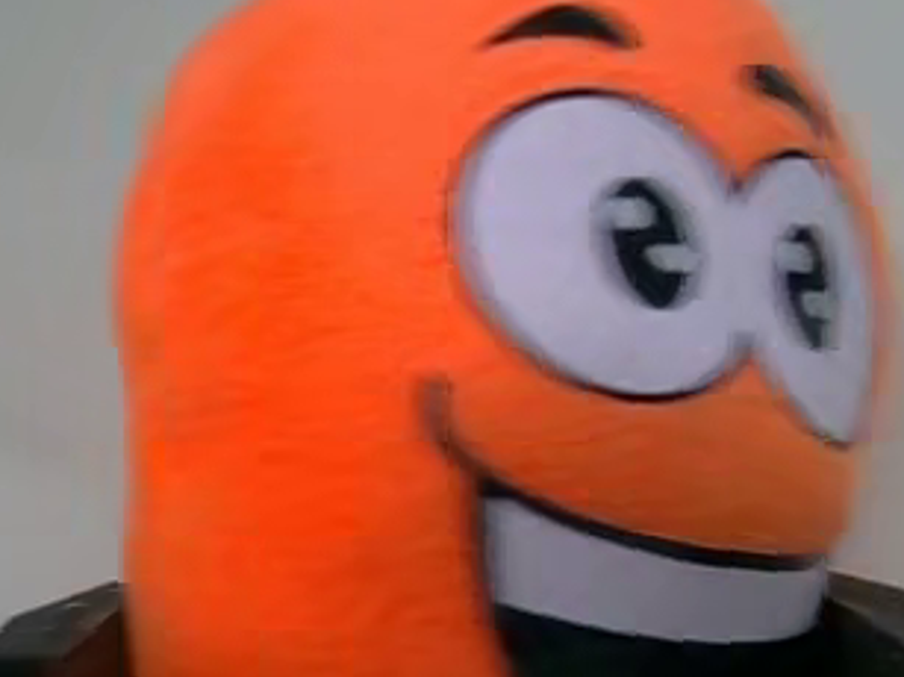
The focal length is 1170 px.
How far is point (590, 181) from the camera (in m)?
0.08
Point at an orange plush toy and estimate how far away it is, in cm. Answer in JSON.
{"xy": [507, 298], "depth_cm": 7.7}
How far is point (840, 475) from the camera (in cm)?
8.5
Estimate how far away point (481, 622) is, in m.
0.07
